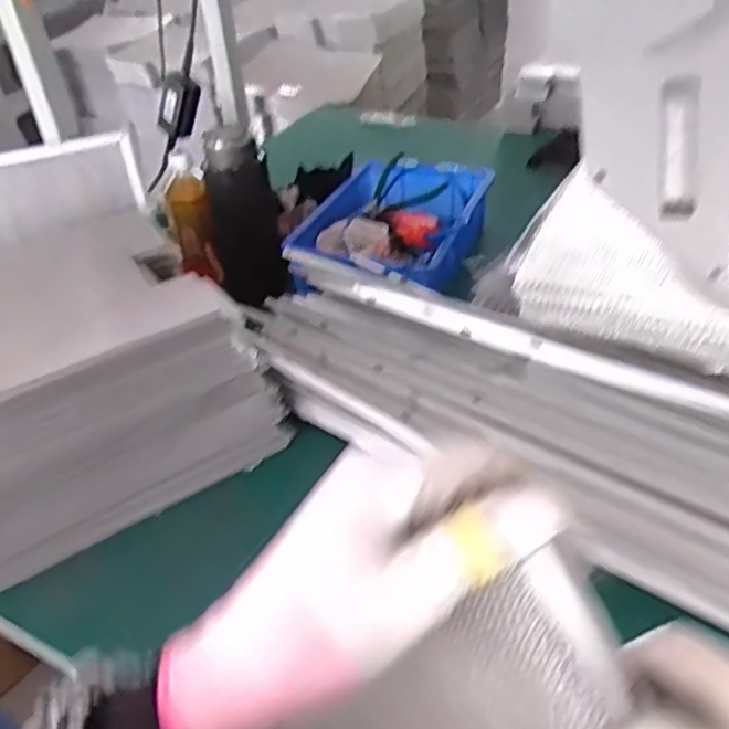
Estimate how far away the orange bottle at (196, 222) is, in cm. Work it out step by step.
Opposite edges: (191, 173), (214, 281)
Actual size ~ 15.5 cm
Size in pixels = sqrt((214 - 191)**2 + (281 - 173)**2) = 110 px
Focal length ~ 690 px
Distance from the camera = focal length * actual size / size in pixels = 690 * 15.5 / 110 = 97.2 cm
